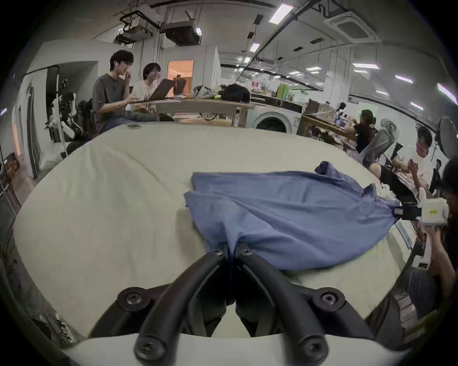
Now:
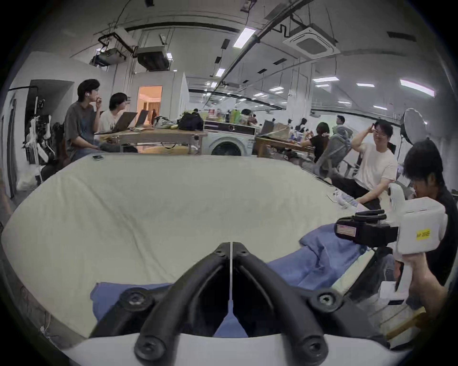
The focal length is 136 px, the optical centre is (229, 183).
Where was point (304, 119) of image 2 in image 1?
[343, 104]
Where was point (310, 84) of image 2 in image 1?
[349, 68]
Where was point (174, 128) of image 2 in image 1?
[218, 98]
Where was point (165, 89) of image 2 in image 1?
[196, 63]
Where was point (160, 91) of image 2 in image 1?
[191, 65]
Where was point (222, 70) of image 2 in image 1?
[257, 45]
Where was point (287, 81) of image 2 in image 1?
[325, 62]
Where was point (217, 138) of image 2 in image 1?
[263, 112]
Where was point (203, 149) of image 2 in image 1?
[247, 123]
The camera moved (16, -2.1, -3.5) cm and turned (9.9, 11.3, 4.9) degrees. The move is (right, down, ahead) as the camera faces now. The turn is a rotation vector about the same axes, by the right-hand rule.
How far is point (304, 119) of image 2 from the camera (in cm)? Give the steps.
Match in image 1: (343, 104)
Lens distortion: too large to triangulate
Estimated depth ≈ 374.2 cm
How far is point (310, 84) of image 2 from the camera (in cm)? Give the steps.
Match in image 1: (349, 68)
Lens distortion: too large to triangulate
Estimated depth ≈ 484.0 cm
